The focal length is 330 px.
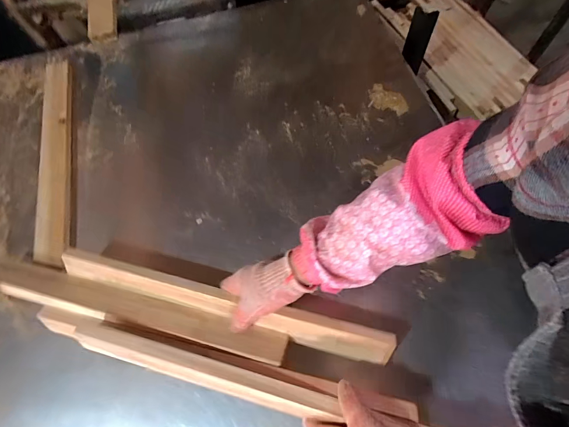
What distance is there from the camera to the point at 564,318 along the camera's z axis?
22.9 cm

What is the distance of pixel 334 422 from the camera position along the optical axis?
1.330 feet

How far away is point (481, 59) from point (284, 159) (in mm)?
824

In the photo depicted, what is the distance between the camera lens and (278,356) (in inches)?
17.49

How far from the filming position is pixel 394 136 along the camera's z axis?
0.65 meters

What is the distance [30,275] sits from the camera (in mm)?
514

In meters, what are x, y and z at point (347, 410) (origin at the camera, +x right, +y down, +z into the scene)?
(0.072, 0.225, 0.375)

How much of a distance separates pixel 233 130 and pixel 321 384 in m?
0.48

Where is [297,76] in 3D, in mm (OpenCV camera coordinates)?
(28, -295, 710)

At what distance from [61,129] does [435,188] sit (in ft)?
2.37

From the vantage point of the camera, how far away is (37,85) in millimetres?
766

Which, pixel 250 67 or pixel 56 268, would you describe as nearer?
pixel 56 268

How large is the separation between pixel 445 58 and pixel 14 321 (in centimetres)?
124.2

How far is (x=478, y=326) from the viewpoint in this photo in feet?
1.64

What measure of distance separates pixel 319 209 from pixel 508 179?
0.35 m

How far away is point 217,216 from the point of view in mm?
586

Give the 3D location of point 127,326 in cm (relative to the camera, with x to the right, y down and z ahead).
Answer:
(-22.3, 16.0, 46.9)

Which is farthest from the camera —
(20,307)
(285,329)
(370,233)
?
(20,307)

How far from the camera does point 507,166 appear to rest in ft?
0.82

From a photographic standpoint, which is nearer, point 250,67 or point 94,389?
point 94,389

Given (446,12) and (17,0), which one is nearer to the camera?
(17,0)

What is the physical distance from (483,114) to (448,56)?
24.4 centimetres

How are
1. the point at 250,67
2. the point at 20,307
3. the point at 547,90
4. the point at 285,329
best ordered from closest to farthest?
the point at 547,90, the point at 285,329, the point at 20,307, the point at 250,67
